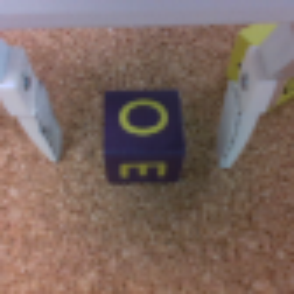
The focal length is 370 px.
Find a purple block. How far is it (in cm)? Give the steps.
Position in the image: (145, 141)
Edge pixels: (145, 92), (145, 180)
Span in pixels = 180 - 92 = 88 px
Physical span ~ 4.1 cm
Depth = focal length * physical span / span in pixels = 370 * 4.1 / 88 = 17.2 cm
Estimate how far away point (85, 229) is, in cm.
17.1
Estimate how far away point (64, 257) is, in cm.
16.4
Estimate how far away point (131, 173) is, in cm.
17.1
